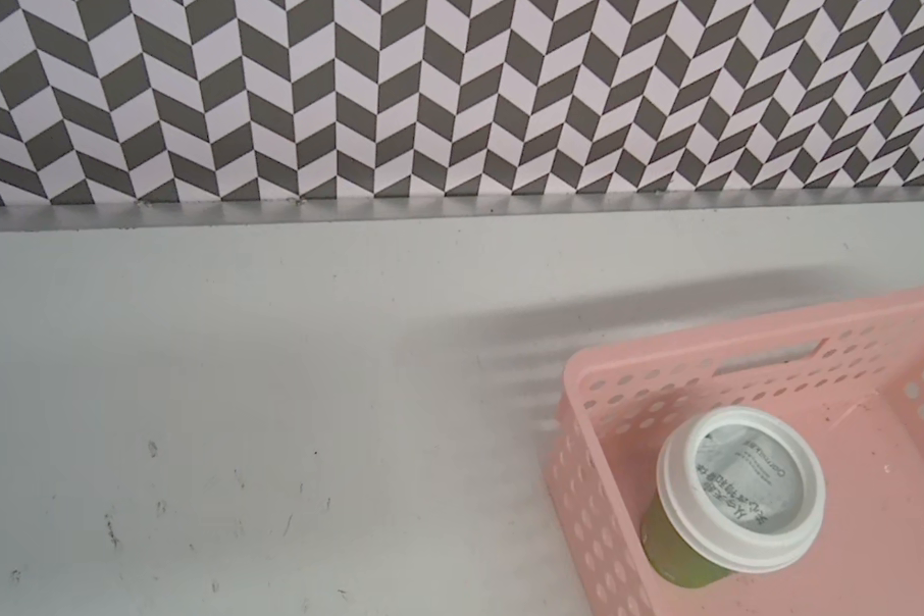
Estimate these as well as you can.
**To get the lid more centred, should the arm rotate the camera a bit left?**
no

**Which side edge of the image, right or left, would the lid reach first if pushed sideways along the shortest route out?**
right

